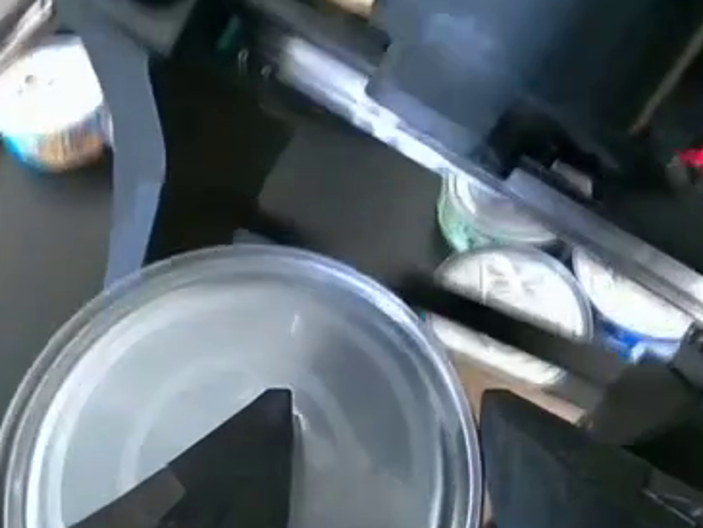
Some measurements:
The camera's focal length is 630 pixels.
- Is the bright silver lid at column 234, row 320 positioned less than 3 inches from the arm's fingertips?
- yes
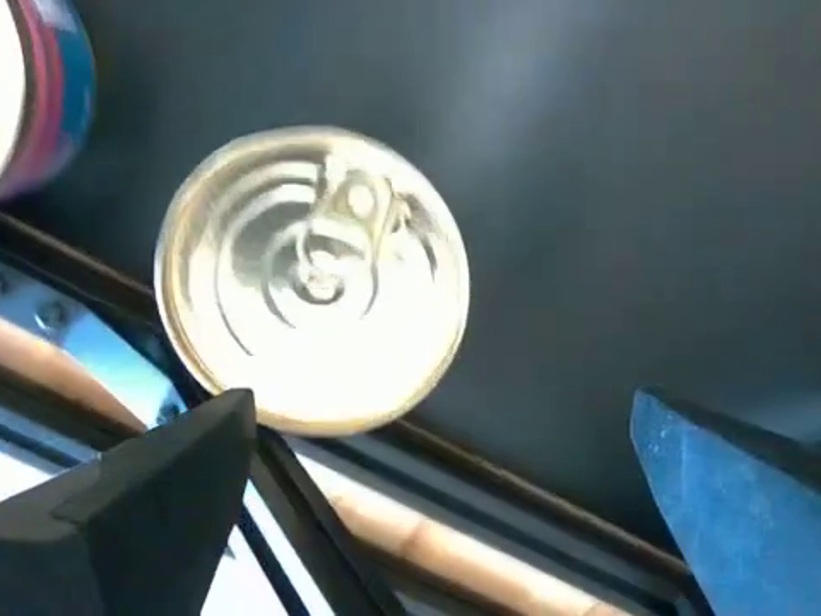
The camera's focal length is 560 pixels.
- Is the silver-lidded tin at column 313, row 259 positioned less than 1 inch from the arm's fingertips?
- no
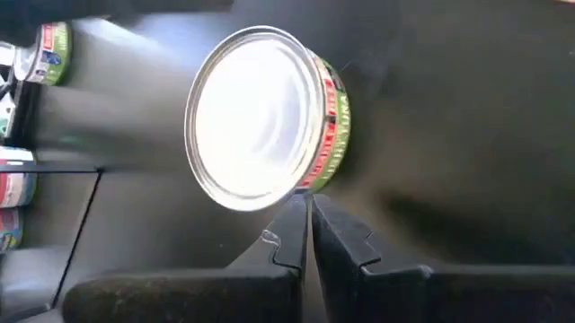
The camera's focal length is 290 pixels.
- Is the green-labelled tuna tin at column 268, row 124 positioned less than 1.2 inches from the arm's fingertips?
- no
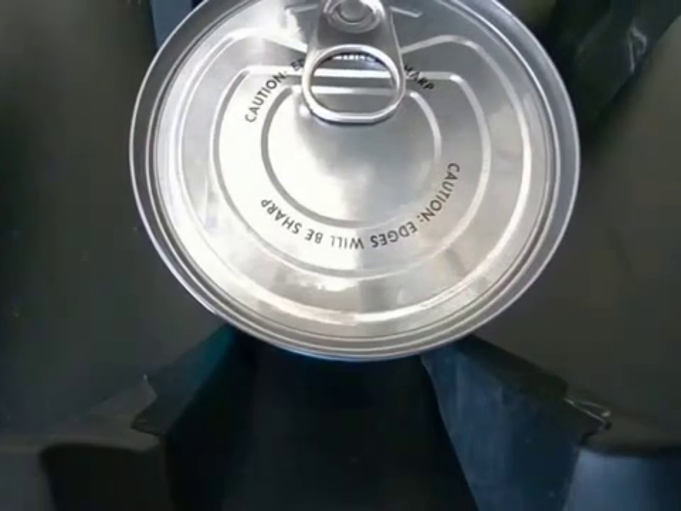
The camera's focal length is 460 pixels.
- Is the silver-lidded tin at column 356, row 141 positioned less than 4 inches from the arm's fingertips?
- yes
